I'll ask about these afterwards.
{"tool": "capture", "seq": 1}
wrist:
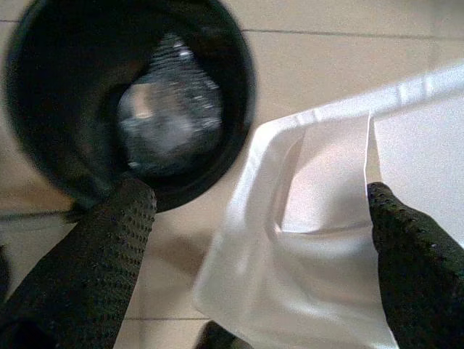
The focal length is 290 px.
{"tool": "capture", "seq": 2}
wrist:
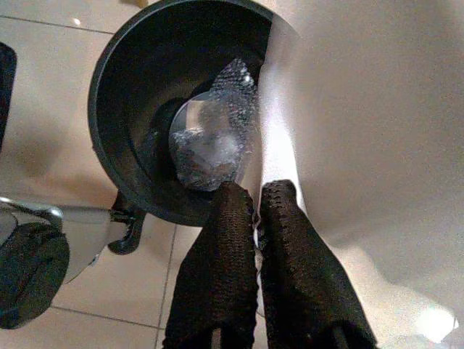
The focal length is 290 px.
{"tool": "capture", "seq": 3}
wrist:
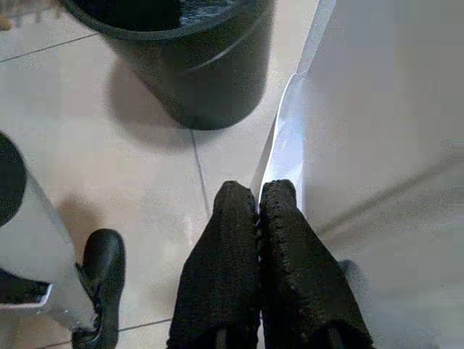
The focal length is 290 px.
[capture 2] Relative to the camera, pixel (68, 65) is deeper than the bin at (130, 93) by two hundred four millimetres.
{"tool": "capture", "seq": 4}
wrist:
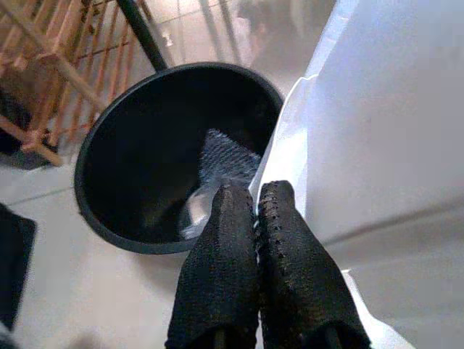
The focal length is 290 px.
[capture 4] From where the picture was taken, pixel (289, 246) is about sixty-five millimetres away.
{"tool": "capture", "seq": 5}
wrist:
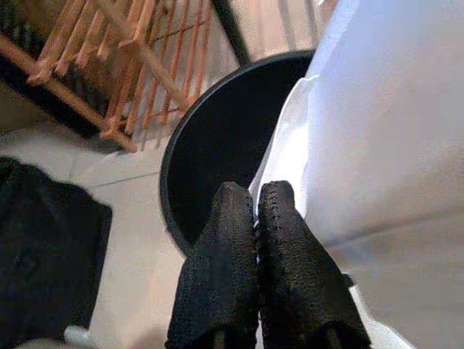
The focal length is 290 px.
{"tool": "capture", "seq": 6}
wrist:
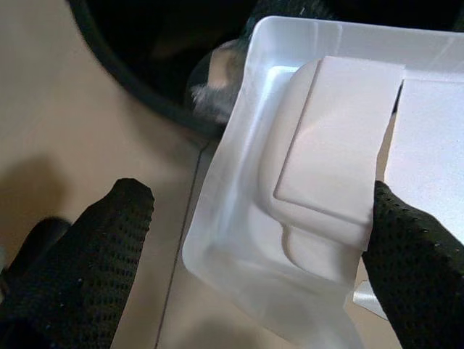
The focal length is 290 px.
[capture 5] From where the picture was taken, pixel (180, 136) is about three hundred twenty millimetres away.
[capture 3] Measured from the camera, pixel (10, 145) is two hundred fifteen millimetres away.
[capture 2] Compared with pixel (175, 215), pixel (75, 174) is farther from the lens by two hundred sixty-four millimetres.
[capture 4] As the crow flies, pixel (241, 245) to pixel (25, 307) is six hundred fifty-two millimetres.
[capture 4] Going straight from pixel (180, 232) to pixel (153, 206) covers sixty-six millimetres.
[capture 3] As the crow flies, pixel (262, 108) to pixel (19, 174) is four hundred eight millimetres.
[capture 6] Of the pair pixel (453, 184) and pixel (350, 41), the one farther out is pixel (350, 41).
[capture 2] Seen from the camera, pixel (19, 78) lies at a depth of five hundred seventy-eight millimetres.
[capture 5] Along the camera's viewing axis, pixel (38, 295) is four hundred seventy-four millimetres out.
